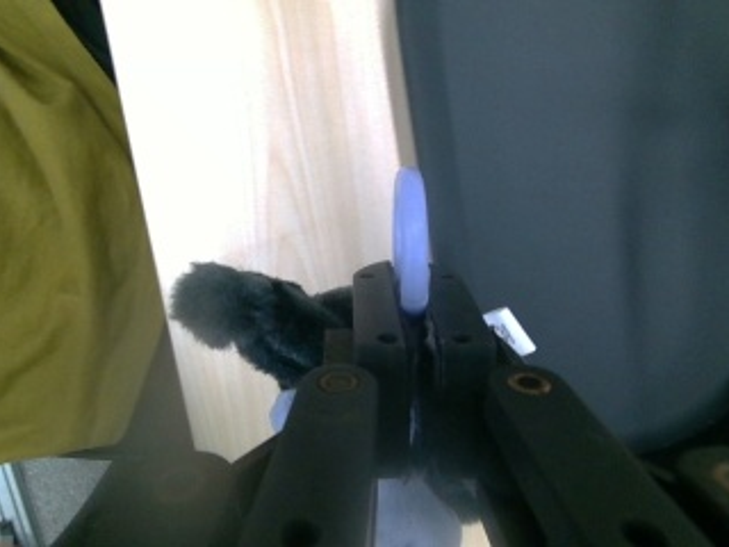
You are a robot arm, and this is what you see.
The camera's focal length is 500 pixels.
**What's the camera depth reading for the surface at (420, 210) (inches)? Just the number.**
3.7

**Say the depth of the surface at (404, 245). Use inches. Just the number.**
3.7

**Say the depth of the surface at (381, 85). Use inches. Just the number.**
8.8

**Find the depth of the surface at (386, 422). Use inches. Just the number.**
3.0

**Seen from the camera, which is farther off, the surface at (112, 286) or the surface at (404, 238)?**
surface at (112, 286)

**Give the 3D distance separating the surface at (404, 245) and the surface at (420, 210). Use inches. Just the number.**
0.3

